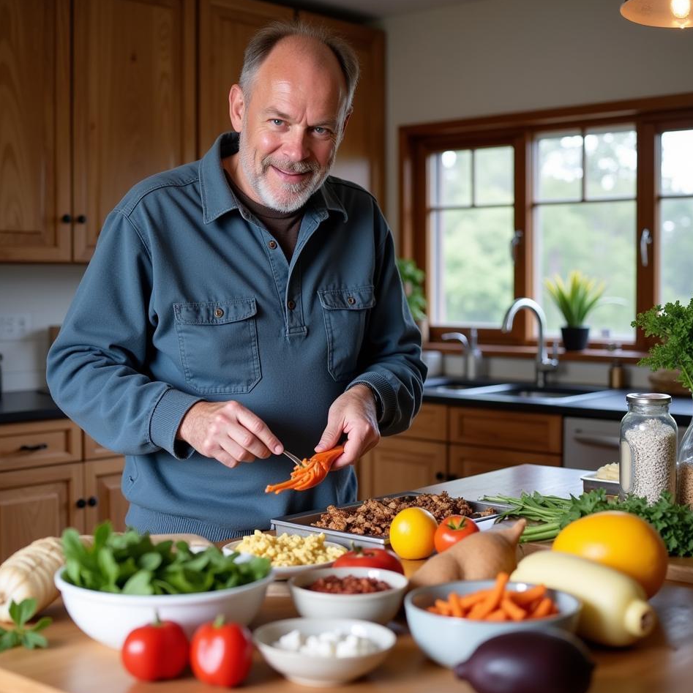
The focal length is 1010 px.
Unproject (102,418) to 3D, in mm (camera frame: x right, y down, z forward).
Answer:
(-461, 137, 1914)

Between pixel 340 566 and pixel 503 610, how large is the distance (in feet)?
0.96

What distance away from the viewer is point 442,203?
5229 millimetres

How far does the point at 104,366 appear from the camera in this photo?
1.96 meters

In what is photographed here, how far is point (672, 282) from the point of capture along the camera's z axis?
14.6 feet

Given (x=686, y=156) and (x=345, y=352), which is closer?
(x=345, y=352)

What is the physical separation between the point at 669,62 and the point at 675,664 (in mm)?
3499

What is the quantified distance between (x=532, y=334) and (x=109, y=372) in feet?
10.6

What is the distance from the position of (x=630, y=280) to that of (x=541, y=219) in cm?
55

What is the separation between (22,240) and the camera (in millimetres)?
3797

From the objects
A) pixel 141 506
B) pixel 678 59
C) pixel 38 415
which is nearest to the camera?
pixel 141 506

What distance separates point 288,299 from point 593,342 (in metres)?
2.84

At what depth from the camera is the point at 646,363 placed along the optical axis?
201 cm

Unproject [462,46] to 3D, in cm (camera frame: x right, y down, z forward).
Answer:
(56, -145, 489)

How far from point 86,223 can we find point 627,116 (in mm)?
2369

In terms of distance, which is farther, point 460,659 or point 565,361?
point 565,361

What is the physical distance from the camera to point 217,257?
2.10m

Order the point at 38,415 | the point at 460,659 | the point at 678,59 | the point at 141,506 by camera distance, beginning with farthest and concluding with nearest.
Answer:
the point at 678,59
the point at 38,415
the point at 141,506
the point at 460,659

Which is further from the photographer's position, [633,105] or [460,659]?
[633,105]

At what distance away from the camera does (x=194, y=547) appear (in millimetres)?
1413

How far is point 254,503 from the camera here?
2.03 meters

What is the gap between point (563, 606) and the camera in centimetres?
120

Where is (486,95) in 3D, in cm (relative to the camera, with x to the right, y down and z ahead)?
(66, -119, 482)
